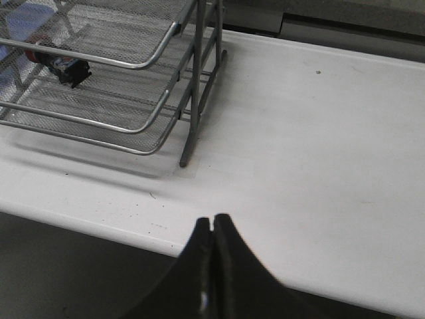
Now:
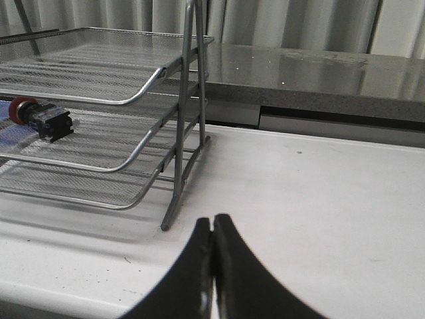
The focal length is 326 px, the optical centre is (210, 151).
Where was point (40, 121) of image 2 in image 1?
[59, 70]
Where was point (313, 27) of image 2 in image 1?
out of view
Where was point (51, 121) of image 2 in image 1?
[69, 70]
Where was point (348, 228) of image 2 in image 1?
[349, 166]
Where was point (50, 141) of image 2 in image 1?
[71, 87]
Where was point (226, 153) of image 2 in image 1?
[243, 73]
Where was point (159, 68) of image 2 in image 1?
[174, 23]
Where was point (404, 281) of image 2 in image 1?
[386, 222]
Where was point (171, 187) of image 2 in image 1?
[188, 118]
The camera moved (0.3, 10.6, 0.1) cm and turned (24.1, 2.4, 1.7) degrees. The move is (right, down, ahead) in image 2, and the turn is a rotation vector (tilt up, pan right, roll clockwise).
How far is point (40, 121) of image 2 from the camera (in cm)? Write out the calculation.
Same point in image 1: (59, 70)
Lens distortion: small
Corrected for the turn = (59, 70) rotated by (-24.1, -2.4, -1.7) degrees = (44, 214)
Parallax in y = 214 − 121 = 93 px
Pixels from centre = 214 − 151 = 63 px
Depth = (focal length × move down − pixels from centre × move ahead) ÷ parallax = (326 × 10.6 − 63 × 0.1) ÷ 93 = (3455.6 − 6.3) ÷ 93 = 3449.3 ÷ 93 = 37.1 cm
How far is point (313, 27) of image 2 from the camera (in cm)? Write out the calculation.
Same point in image 1: out of view, so can't triangulate
Estimated depth ≈ 123.1 cm
